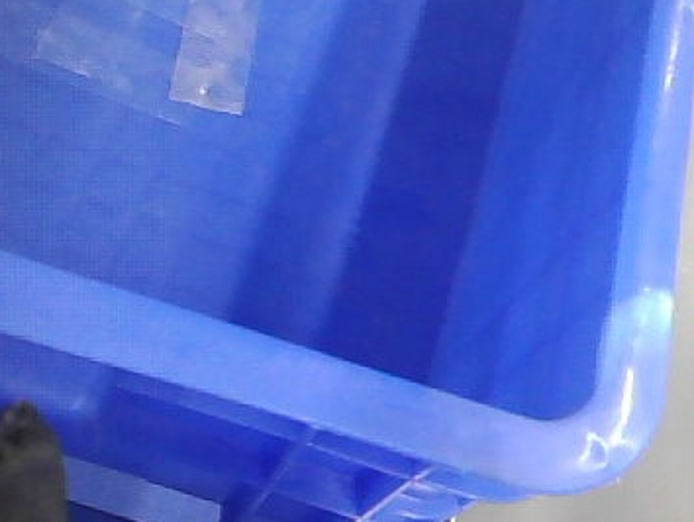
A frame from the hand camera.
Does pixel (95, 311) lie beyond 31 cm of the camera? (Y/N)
N
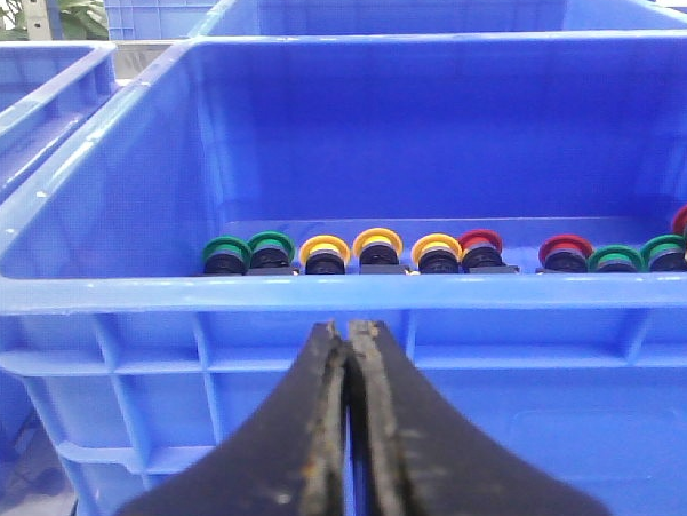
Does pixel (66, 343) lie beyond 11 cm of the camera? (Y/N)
Y
